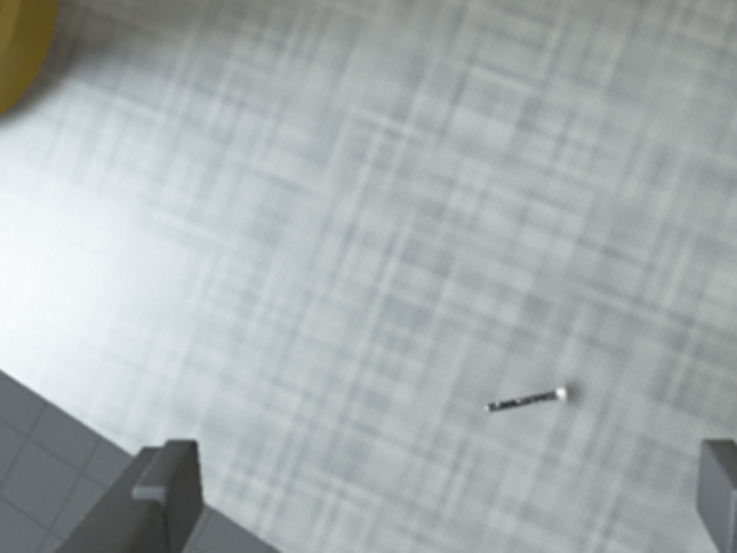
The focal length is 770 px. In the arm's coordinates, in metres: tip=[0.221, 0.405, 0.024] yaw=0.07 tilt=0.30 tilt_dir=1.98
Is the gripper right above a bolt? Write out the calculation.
Bolt: pixel (528, 401)
Spot straight below the gripper: (482, 371)
Error right in the image ≈ 0.014 m
Error up in the image ≈ -0.007 m
Image right, in the arm's axes = (cos(yaw), sin(yaw)) = (cos(0.07), sin(0.07)) = (0.998, 0.070)
Image up, in the arm's axes = (-sin(yaw), cos(yaw)) = (-0.070, 0.998)
Move = error right × image right + error up × image up = 0.014 × (0.998, 0.070) + (-0.007) × (-0.070, 0.998) = (0.014, -0.006) m
New position = tip + move = (0.221, 0.405) + (0.014, -0.006) = (0.235, 0.399) m
Length of the move = √(0.014² + (-0.006)²) = 0.015 m
Lined up (within 0.02 m)? 0.015 < 0.02, so yes
